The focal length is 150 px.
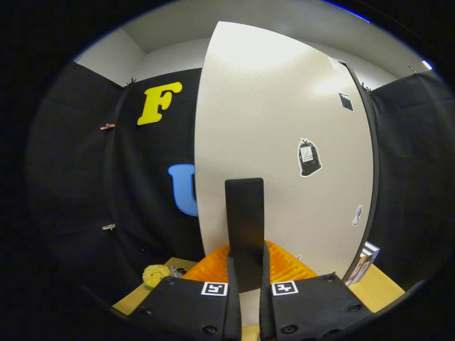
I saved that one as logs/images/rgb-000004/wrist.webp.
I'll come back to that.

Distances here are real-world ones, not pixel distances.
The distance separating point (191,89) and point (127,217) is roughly 87.0 cm.
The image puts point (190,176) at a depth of 64.9 cm.
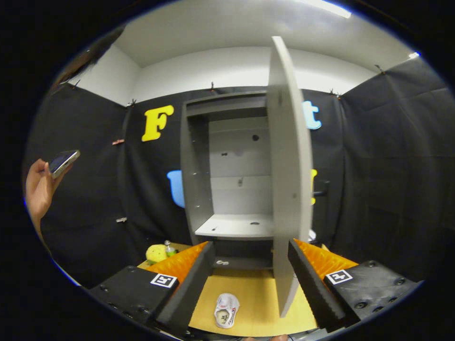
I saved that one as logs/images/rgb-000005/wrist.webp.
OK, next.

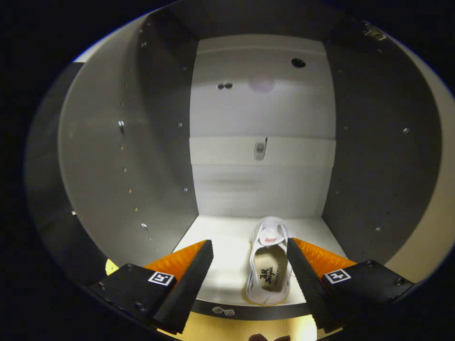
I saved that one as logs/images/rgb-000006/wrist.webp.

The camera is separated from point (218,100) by 33.9 cm.
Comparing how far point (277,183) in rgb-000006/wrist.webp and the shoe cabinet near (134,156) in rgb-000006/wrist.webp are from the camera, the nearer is the shoe cabinet near (134,156) in rgb-000006/wrist.webp.
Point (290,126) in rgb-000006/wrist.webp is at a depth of 32.8 cm.
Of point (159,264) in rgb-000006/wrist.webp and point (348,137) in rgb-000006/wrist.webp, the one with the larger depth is point (348,137) in rgb-000006/wrist.webp.
